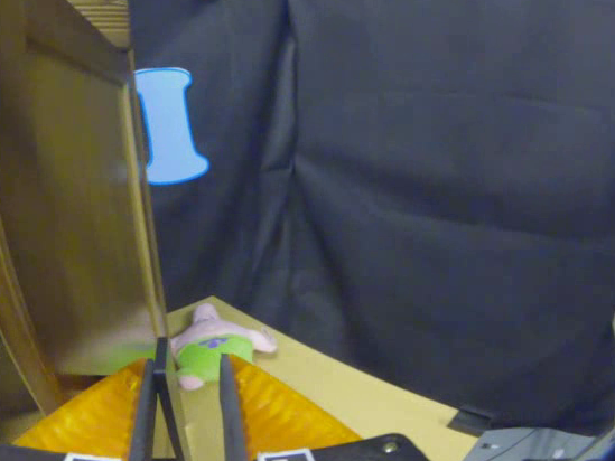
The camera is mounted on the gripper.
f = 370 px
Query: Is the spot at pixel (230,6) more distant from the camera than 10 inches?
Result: yes
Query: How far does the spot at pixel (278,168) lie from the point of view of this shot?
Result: Approximately 34.1 inches.
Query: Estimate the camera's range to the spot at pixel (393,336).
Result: I'd estimate 34.0 inches.
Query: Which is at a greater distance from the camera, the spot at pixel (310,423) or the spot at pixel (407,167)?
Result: It would be the spot at pixel (407,167).
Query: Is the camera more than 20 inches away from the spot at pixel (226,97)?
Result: yes
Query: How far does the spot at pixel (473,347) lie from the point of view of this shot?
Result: Estimated at 29.6 inches.
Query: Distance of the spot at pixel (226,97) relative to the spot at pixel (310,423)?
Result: They're about 29.7 inches apart.
